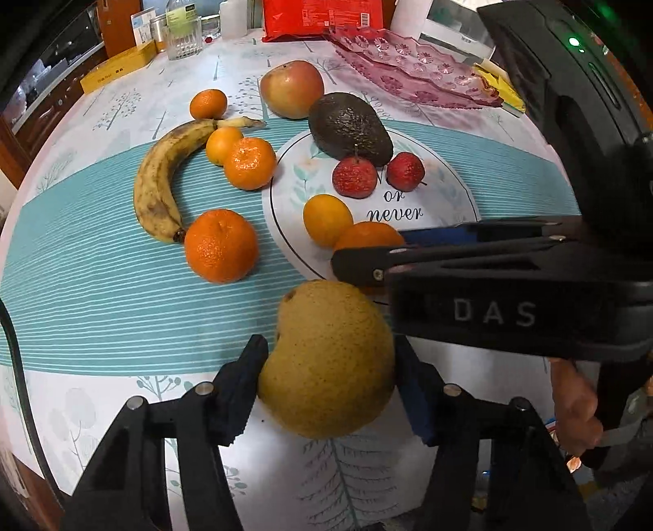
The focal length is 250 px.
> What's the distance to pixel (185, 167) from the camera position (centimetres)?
Depth: 18.5 centimeters.
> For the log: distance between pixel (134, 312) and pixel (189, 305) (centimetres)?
Estimated: 4.6 centimeters.
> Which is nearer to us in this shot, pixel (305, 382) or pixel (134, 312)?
That's pixel (305, 382).
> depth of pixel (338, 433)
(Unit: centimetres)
Close to 8.4 centimeters.
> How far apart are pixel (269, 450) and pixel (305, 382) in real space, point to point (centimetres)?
They're about 8.4 centimeters apart.
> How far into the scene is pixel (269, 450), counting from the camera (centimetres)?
Pixel (269, 450) sits about 12.2 centimeters away.
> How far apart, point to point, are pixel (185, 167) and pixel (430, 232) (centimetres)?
Roughly 20.7 centimeters.
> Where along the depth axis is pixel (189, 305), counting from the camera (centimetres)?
About 14.6 centimeters from the camera.
